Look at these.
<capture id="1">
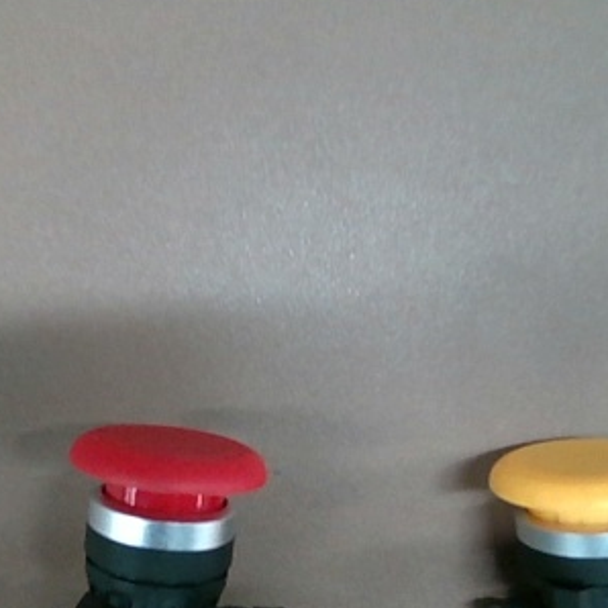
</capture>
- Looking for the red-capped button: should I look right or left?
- left
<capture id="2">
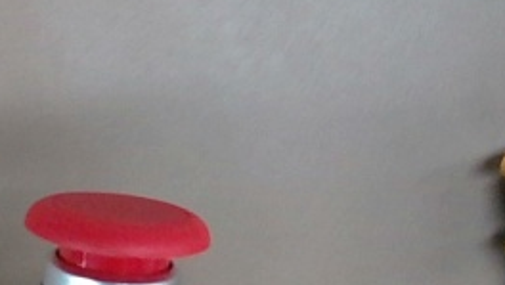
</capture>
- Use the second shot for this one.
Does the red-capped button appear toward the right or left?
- left
